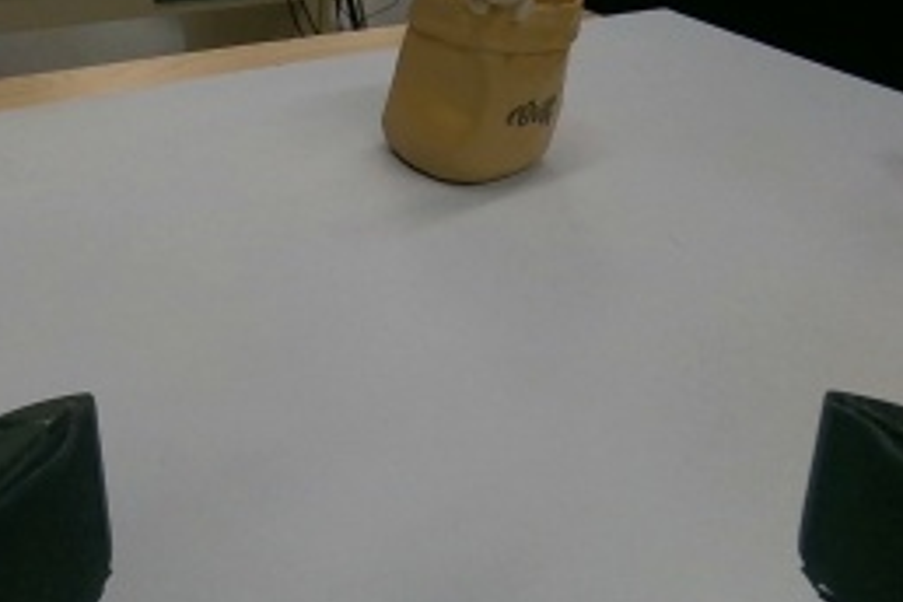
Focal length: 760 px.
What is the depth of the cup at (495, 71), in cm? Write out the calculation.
Physical size: about 7.5 cm
Opposite edges: (399, 47), (562, 88)
Size in pixels = sqrt((562 - 399)^2 + (88 - 47)^2) = 168 px
Depth = focal length * physical size / size in pixels = 760 * 7.5 / 168 = 33.9 cm
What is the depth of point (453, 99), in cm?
32.7
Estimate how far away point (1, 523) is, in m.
0.07
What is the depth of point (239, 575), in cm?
18.1
